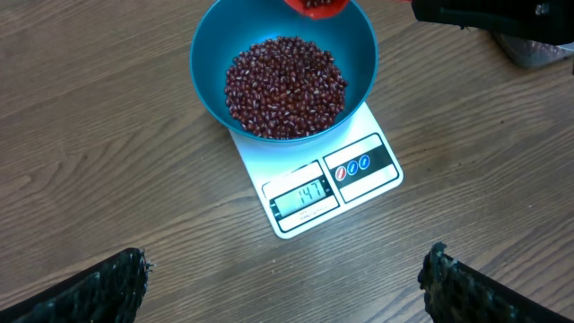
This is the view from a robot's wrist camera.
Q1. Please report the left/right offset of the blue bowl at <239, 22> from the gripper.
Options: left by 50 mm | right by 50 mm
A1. left by 50 mm

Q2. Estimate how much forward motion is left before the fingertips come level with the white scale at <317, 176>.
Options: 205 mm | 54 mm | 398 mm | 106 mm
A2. 205 mm

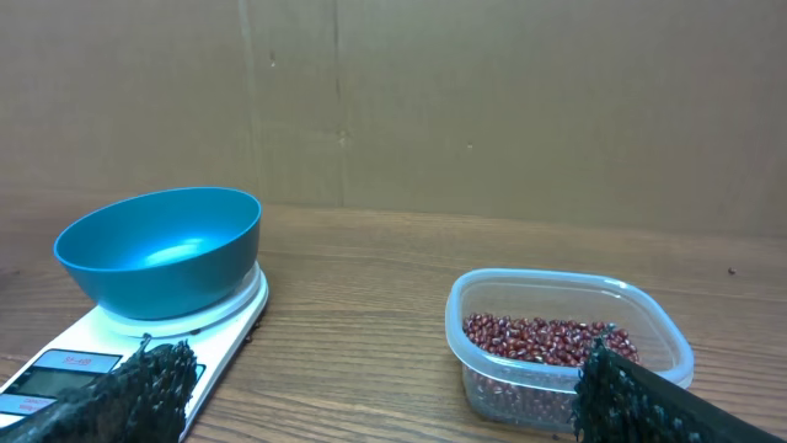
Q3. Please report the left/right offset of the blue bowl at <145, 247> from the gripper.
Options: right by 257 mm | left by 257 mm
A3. left by 257 mm

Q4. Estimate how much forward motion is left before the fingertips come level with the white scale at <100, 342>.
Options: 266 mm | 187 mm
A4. 187 mm

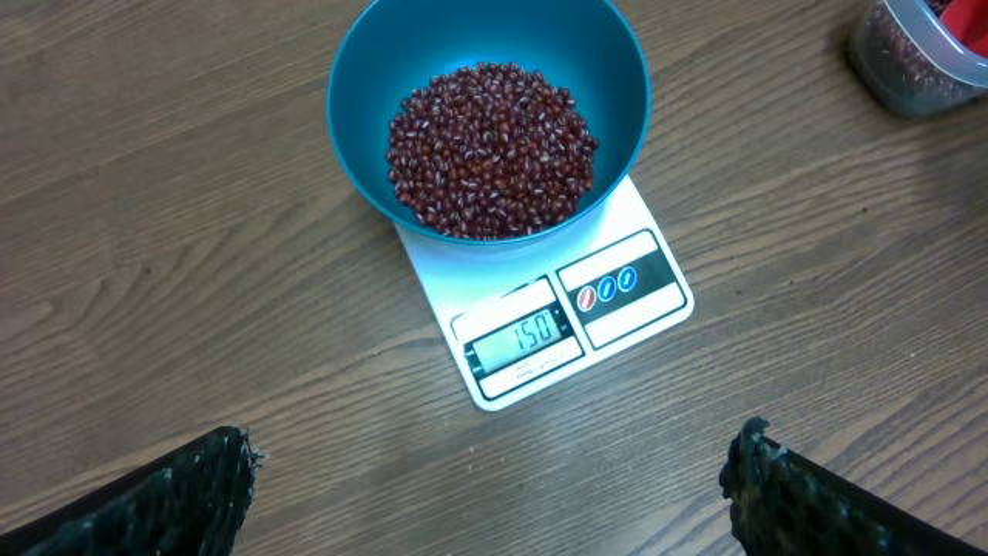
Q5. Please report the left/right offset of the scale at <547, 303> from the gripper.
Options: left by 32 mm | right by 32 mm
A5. right by 32 mm

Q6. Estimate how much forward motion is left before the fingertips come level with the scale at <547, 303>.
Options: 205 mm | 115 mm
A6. 205 mm

